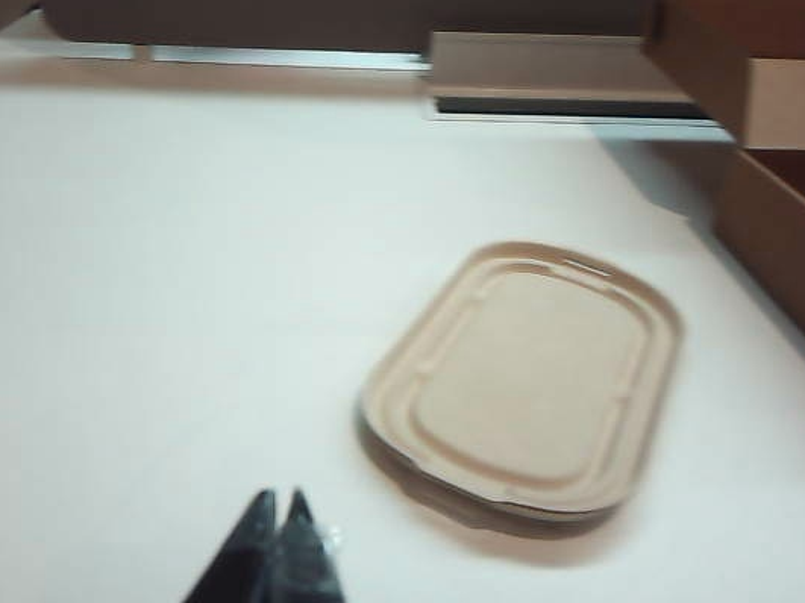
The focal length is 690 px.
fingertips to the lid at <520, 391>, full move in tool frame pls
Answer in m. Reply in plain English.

Measured from the fingertips in the gripper's frame, the lid at <520, 391> lies 0.089 m right, 0.143 m down and 0.189 m forward.

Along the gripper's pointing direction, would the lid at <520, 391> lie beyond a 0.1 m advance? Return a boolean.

True

